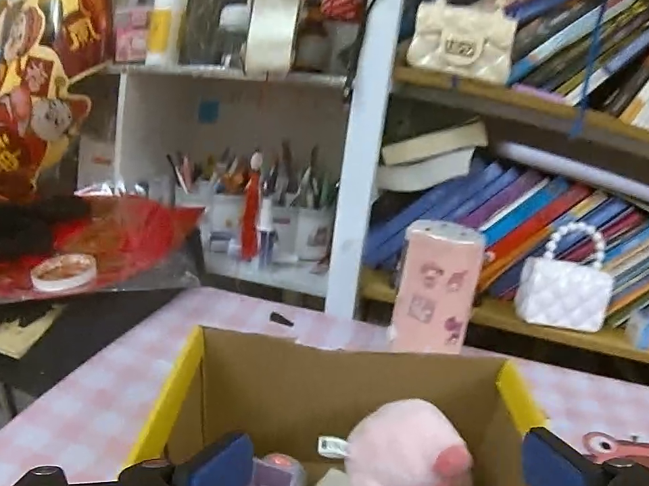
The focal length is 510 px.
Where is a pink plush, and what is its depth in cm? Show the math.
Pixel: (407, 456)
Opposite edges: (346, 466), (465, 445)
Apparent span = √((465 - 346)² + (466 - 445)²) = 121 px
True span ≈ 7.9 cm
Depth = focal length · true span / apparent span = 510 · 7.9 / 121 = 33.3 cm
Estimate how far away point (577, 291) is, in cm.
62.9
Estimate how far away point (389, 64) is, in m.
0.538
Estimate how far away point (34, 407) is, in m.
0.378
